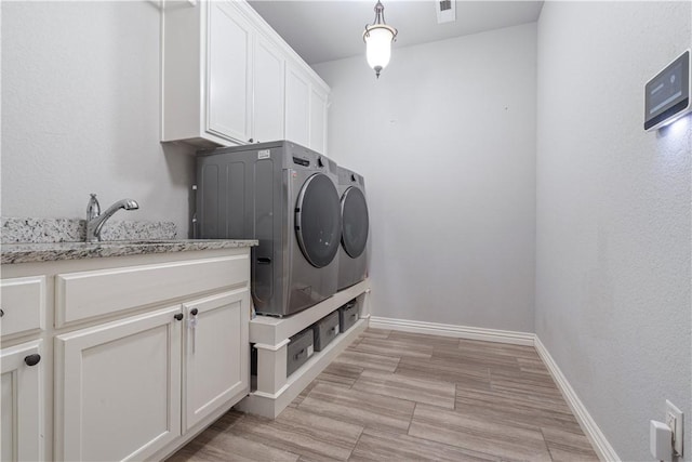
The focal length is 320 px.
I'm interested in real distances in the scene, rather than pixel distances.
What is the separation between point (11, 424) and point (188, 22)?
6.00 feet

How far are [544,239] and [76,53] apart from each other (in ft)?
9.46

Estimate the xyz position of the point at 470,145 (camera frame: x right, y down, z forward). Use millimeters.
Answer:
(1075, -735, 2717)

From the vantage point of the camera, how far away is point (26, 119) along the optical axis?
4.06ft

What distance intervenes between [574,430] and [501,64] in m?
2.62

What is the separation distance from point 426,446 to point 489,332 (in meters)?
1.56

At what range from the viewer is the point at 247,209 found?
5.63 ft

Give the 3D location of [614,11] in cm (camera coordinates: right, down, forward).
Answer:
(105, -86, 123)

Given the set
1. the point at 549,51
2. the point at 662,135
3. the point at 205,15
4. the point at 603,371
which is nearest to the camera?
the point at 662,135

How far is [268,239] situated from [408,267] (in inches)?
63.2

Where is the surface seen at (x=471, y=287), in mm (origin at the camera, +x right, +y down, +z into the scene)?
(1082, 483, 2711)

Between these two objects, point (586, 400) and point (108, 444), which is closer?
point (108, 444)

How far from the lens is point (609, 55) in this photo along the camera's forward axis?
50.3 inches

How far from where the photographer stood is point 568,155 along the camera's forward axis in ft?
5.79

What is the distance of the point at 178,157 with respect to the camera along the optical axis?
187 cm

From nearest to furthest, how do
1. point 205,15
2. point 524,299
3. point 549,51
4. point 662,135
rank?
point 662,135, point 205,15, point 549,51, point 524,299

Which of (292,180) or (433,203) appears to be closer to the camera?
(292,180)

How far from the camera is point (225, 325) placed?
4.70ft

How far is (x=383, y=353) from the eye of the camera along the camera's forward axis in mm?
2377

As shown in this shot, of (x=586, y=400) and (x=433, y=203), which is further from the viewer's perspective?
(x=433, y=203)

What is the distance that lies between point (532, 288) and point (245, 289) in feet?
7.39

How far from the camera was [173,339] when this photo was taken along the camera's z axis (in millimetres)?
1183

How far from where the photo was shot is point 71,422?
0.87 meters
